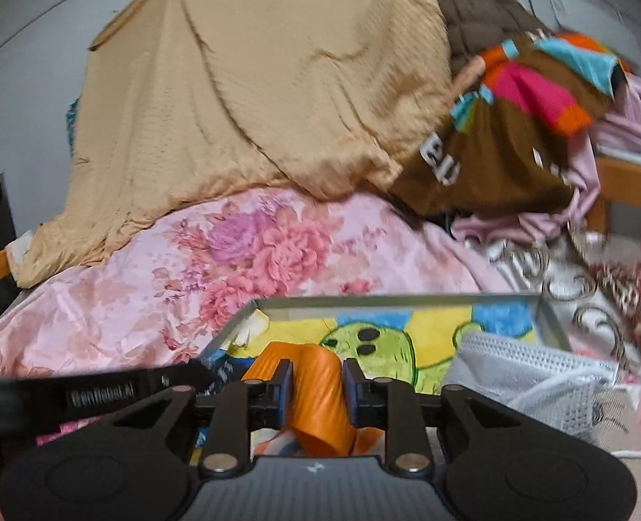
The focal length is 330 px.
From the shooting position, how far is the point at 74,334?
0.37 metres

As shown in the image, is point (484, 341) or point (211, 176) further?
point (211, 176)

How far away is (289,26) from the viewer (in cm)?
81.5

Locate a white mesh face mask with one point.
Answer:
(534, 370)

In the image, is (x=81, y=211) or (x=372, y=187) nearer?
(x=372, y=187)

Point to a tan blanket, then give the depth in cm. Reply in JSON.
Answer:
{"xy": [269, 92], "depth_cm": 78.3}

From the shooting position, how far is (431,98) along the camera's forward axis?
22.89 inches

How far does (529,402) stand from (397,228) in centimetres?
46.3

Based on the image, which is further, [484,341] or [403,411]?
[484,341]

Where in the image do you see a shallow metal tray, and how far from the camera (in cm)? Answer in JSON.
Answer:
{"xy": [401, 301], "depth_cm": 35.2}

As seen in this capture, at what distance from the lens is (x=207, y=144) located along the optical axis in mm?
721

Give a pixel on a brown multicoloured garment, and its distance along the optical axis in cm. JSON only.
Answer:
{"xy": [511, 150], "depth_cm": 37.7}

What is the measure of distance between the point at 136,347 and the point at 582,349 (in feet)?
1.58

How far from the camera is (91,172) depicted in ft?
2.66

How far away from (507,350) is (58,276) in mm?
701

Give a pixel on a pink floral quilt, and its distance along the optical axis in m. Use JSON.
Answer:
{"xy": [136, 291], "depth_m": 0.494}

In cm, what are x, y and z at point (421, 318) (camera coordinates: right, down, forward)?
(10.8, 6.1, 33.4)

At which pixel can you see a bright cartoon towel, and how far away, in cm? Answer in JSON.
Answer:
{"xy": [384, 335], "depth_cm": 33.3}

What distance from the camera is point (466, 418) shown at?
0.221 feet

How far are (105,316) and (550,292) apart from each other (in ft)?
1.99

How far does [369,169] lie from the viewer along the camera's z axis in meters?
0.59

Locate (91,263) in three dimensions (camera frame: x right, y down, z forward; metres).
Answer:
(-0.503, -0.005, 0.594)

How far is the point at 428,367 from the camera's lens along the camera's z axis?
0.914 ft
